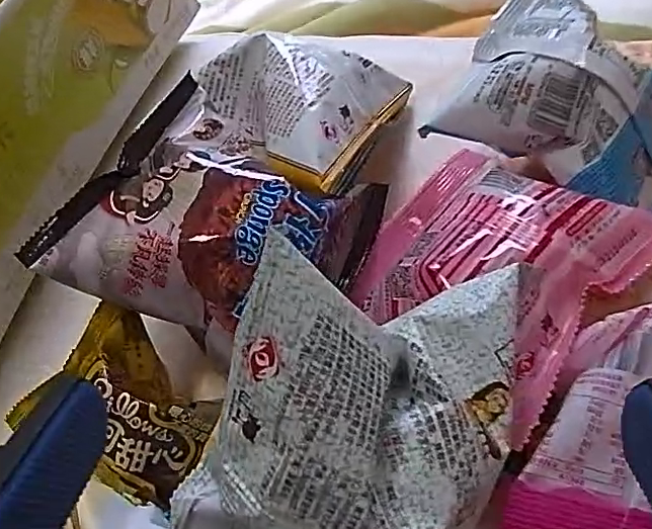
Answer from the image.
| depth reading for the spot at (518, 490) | 16 centimeters |
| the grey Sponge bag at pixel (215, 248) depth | 21 centimeters |
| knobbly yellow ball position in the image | Knobbly yellow ball not visible |
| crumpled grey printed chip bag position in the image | (357, 429) |
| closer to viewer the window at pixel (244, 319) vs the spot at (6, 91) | No window in view |
